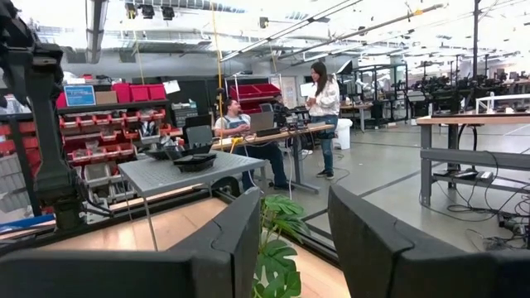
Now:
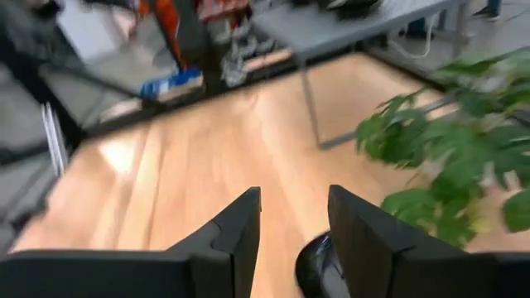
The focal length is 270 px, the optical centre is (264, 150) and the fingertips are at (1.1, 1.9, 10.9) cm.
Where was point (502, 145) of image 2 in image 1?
[270, 252]
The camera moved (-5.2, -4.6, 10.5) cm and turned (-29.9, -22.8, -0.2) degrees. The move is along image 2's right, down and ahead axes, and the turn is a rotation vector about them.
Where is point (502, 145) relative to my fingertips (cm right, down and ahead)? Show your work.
Same point in image 1: (270, 252)
Lens distortion: small
With the camera's turn undone = (270, 252) rotated by (29.9, 22.8, 0.2) degrees = (383, 107)
Disparity in x = 383 − 502 = -119 px
Pixels from centre = 383 − 264 = 119 px
Depth = (focal length × move right − pixels from centre × move ahead) ÷ disparity = (270 × (-5.2) − 119 × 10.5) ÷ (-119) = (-1404 − 1249.5) ÷ (-119) = -2653.5 ÷ (-119) = 22.3 cm
Right of the camera ≈ 19.9 cm
Down from the camera ≈ -0.5 cm
From the fingertips = (right, down, depth) − fingertips = (19.9, -0.5, 22.3) − (1.1, 1.9, 10.9) = (18.8, -2.4, 11.4) cm
Is that point where the fingertips would close? no
